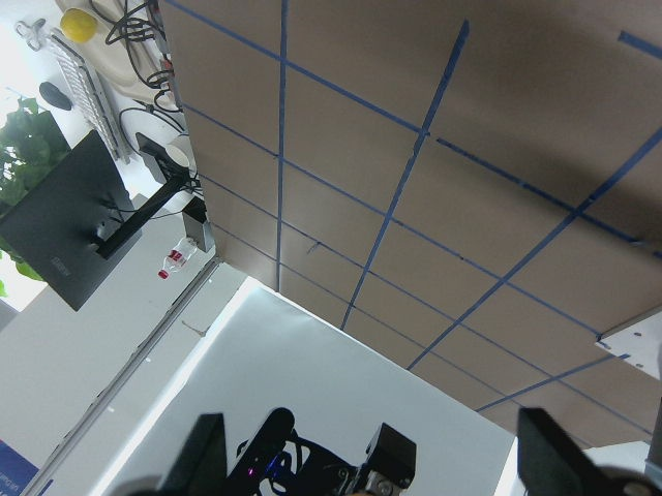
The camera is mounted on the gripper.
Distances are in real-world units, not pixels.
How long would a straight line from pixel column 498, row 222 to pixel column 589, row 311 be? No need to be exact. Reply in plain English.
The distance separating pixel column 498, row 222 and pixel column 589, row 311 is roughly 24 cm.
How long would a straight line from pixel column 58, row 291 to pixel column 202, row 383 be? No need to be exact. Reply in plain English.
The distance separating pixel column 58, row 291 and pixel column 202, row 383 is roughly 117 cm.
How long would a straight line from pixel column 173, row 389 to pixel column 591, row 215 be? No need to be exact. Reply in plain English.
The distance separating pixel column 173, row 389 and pixel column 591, row 215 is roughly 210 cm.
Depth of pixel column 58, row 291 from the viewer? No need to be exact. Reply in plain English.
Measured from the camera, pixel column 58, row 291 is 126 cm away.
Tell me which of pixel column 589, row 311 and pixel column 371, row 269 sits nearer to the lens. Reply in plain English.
Between pixel column 589, row 311 and pixel column 371, row 269, the lens is nearest to pixel column 589, row 311.
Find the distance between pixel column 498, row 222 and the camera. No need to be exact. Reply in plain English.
The range from the camera to pixel column 498, row 222 is 76 cm.
